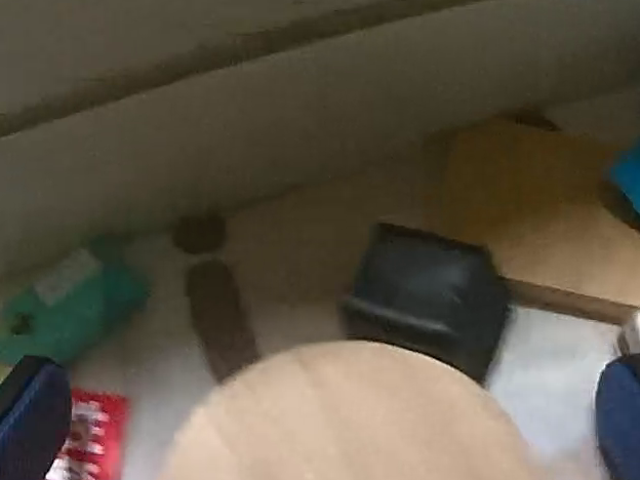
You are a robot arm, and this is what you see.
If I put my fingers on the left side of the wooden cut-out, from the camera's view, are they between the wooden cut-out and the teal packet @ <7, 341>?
Yes
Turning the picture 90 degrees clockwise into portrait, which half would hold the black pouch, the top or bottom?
Bottom
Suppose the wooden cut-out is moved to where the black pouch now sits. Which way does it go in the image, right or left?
Left
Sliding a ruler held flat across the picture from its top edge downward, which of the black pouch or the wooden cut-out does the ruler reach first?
The wooden cut-out
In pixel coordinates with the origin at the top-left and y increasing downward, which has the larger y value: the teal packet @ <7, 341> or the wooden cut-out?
The teal packet
